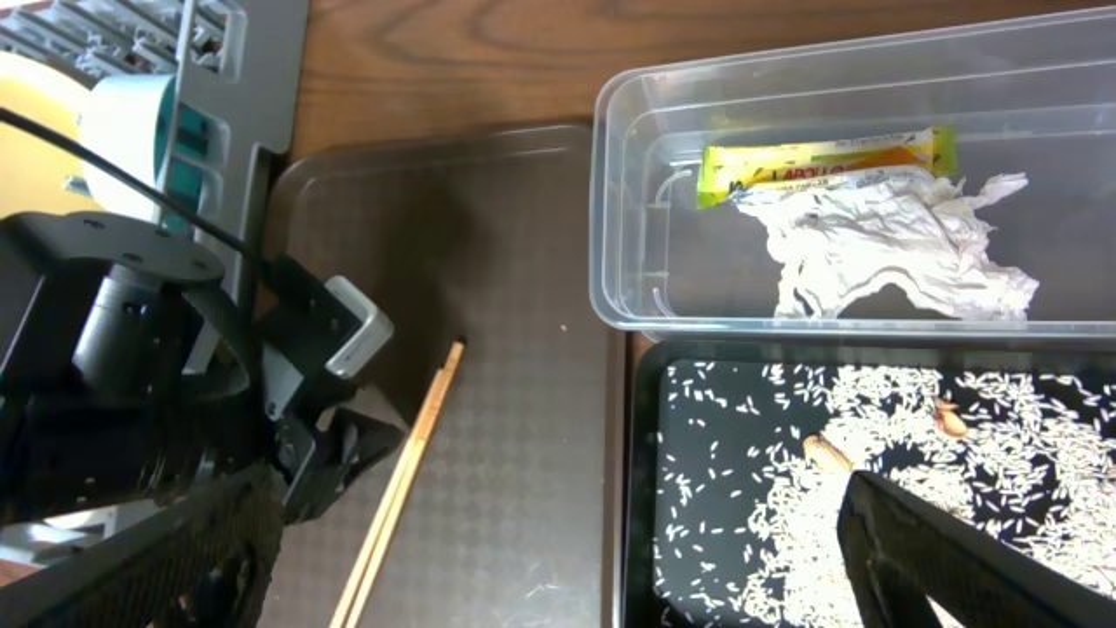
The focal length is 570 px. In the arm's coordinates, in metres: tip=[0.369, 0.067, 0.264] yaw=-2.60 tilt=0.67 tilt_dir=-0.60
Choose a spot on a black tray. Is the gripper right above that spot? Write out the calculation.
Black tray: at (1029, 363)
Going straight down, the gripper lands at: (692, 442)
Gap right in the image ≈ 0.176 m
Gap up in the image ≈ 0.045 m
Image right, in the arm's axes = (cos(yaw), sin(yaw)) = (cos(-2.60), sin(-2.60)) = (-0.857, -0.516)
Image up, in the arm's axes = (-sin(yaw), cos(yaw)) = (0.516, -0.857)
Move = gap right × image right + gap up × image up = 0.176 × (-0.857, -0.516) + 0.045 × (0.516, -0.857) = (-0.128, -0.129) m
Target = tip + move = (0.369, 0.067) + (-0.128, -0.129) = (0.241, -0.062) m
Length of the move = √((-0.128)² + (-0.129)²) = 0.182 m
Lined up (within 0.02 m)? 0.182 ≥ 0.02, so no
